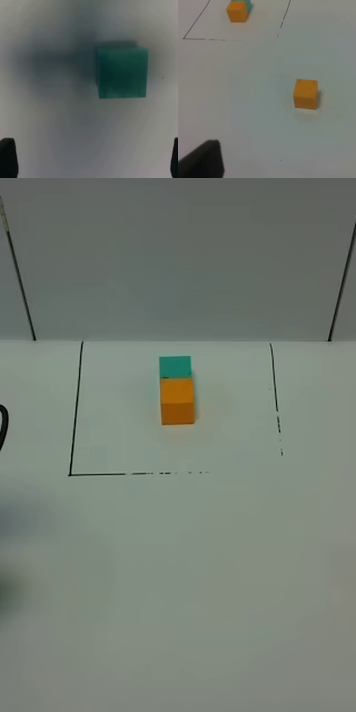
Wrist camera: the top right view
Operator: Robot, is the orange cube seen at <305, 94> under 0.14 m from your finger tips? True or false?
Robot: False
